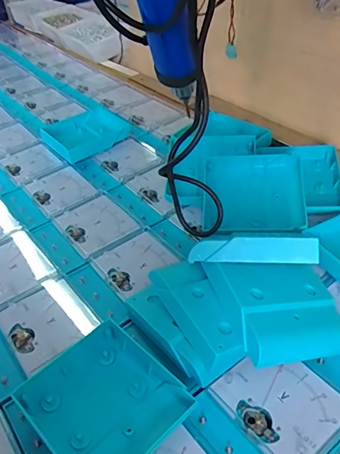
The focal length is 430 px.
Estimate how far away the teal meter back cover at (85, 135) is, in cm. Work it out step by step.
Edge pixels: (51, 148), (124, 119)
Actual size ≈ 12.7 cm
Size in the image = √((124 - 51)² + (148 - 119)²) = 79 px
Distance from the camera = focal length · actual size / size in the image = 430 · 12.7 / 79 = 69.1 cm
